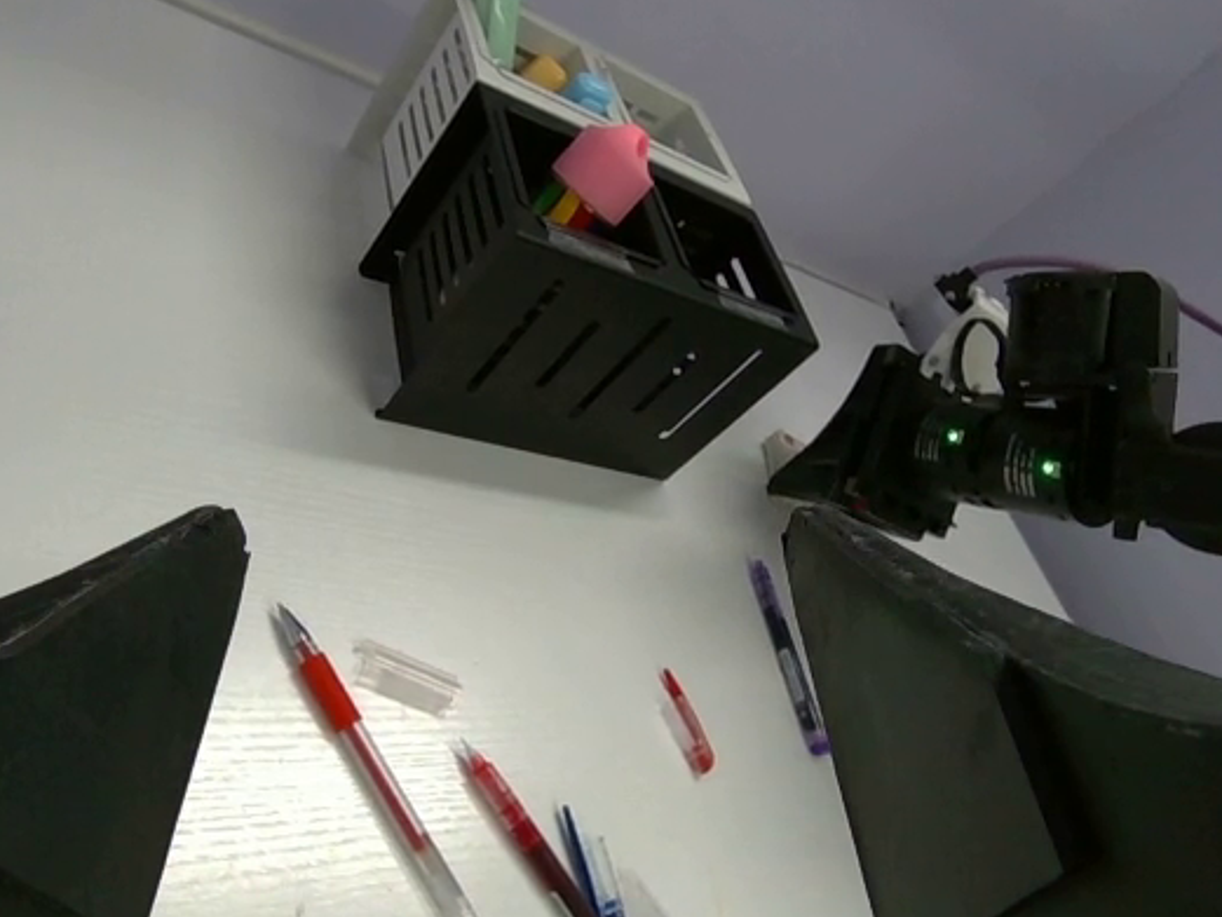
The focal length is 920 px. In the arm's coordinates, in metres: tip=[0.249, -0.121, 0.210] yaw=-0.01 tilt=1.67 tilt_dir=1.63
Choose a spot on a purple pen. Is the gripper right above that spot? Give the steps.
Purple pen: at (772, 615)
Spot straight below the gripper: (157, 896)
Gap right in the image ≈ 0.287 m
Gap up in the image ≈ 0.202 m
Image right, in the arm's axes = (cos(yaw), sin(yaw)) = (cos(-0.01), sin(-0.01)) = (1.000, -0.010)
Image up, in the arm's axes = (-sin(yaw), cos(yaw)) = (0.010, 1.000)
Move = gap right * image right + gap up * image up = 0.287 * (1.000, -0.010) + 0.202 * (0.010, 1.000) = (0.289, 0.199) m
New position = tip + move = (0.249, -0.121) + (0.289, 0.199) = (0.538, 0.078) m
Distance to move = sqrt(0.289^2 + 0.199^2) = 0.351 m
Lined up (within 0.02 m)? 0.351 >= 0.02, so no
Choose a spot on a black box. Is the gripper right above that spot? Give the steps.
Black box: at (575, 345)
Spot straight below the gripper: (157, 896)
Gap right in the image ≈ 0.100 m
Gap up in the image ≈ 0.237 m
Image right, in the arm's axes = (cos(yaw), sin(yaw)) = (cos(-0.01), sin(-0.01)) = (1.000, -0.010)
Image up, in the arm's axes = (-sin(yaw), cos(yaw)) = (0.010, 1.000)
Move = gap right * image right + gap up * image up = 0.100 * (1.000, -0.010) + 0.237 * (0.010, 1.000) = (0.102, 0.236) m
New position = tip + move = (0.249, -0.121) + (0.102, 0.236) = (0.351, 0.115) m
Distance to move = sqrt(0.102^2 + 0.236^2) = 0.257 m
Lined up (within 0.02 m)? 0.257 >= 0.02, so no
